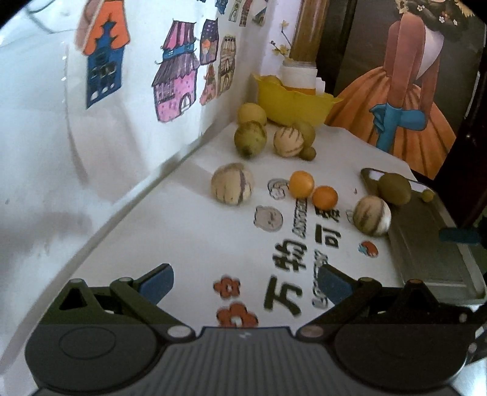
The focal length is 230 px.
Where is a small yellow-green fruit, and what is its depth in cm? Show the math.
Location: (249, 111)
Opposite edges: (237, 113), (266, 114)
Size in the image = √((266 − 237)² + (114 − 113)²) = 29 px
Physical size ≈ 5.7 cm
Depth = focal length × physical size ÷ size in the image = 230 × 5.7 ÷ 29 = 45.2 cm
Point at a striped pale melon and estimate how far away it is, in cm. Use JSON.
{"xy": [373, 216], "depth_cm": 23.7}
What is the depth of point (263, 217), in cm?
24.7
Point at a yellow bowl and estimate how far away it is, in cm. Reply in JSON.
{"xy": [285, 106], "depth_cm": 43.6}
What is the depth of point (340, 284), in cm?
10.5
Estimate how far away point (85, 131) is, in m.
0.121
